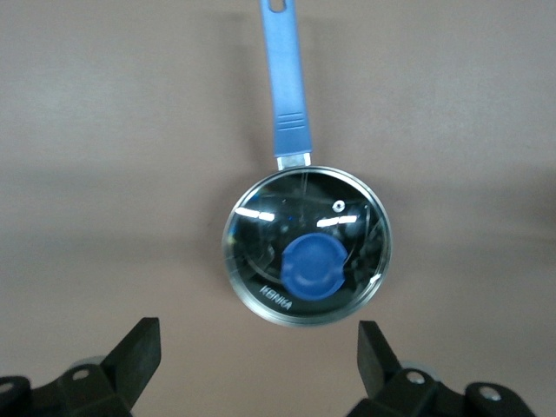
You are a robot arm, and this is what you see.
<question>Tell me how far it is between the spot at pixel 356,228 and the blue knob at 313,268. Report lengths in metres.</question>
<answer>The actual distance between the spot at pixel 356,228 and the blue knob at 313,268 is close to 0.076 m.</answer>
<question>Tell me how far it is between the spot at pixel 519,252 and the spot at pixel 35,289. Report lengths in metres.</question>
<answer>The actual distance between the spot at pixel 519,252 and the spot at pixel 35,289 is close to 0.630 m.</answer>
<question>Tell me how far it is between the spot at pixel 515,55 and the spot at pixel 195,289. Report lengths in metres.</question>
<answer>The actual distance between the spot at pixel 515,55 and the spot at pixel 195,289 is close to 0.483 m.</answer>
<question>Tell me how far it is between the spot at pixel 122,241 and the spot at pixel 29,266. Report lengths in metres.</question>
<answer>The actual distance between the spot at pixel 122,241 and the spot at pixel 29,266 is close to 0.124 m.</answer>
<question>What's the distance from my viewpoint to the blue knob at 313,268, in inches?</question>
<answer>The blue knob at 313,268 sits 11.5 in from the camera.</answer>
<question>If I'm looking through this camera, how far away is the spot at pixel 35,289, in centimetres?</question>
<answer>The estimated depth of the spot at pixel 35,289 from the camera is 42.6 cm.</answer>
